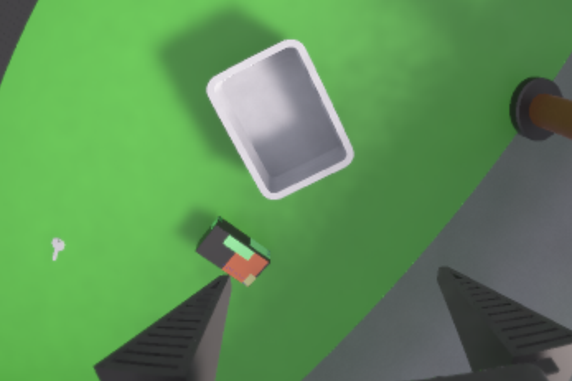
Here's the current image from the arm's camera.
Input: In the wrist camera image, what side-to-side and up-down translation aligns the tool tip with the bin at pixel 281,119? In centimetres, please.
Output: left: 3.8 / up: 0.3
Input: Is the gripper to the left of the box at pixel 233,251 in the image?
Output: No
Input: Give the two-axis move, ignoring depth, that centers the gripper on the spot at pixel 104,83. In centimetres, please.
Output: left: 25.6 / up: 6.0
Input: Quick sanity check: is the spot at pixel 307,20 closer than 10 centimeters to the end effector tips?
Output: No
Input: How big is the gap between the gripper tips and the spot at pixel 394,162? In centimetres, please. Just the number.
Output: 36.7
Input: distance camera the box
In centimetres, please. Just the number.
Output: 47.5
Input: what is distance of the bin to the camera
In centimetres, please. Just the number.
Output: 45.2
